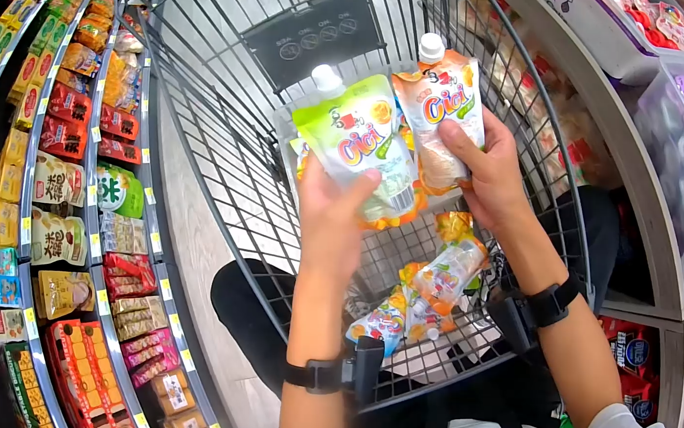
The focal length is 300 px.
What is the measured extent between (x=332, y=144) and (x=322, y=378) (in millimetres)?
217

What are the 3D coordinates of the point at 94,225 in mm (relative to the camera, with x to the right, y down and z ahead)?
(-897, 0, 822)

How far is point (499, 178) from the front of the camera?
239 millimetres

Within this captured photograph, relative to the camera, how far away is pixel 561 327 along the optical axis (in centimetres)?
22.7

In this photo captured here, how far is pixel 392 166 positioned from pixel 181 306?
120.9 cm

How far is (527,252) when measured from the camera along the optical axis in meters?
0.252

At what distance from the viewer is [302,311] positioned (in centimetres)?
26.5

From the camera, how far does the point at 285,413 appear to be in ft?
0.840

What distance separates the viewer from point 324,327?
0.874 feet

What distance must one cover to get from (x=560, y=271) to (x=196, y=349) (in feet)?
4.260

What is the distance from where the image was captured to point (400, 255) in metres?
0.606

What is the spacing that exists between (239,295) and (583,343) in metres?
0.461

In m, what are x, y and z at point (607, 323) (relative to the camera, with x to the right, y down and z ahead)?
(0.572, 0.206, 0.425)

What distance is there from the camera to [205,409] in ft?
3.101

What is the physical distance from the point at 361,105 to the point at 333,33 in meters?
0.355

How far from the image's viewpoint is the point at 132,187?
1.083 metres

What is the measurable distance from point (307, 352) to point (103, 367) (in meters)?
0.896

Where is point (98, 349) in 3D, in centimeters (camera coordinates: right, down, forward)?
(-80.1, 39.7, 66.6)
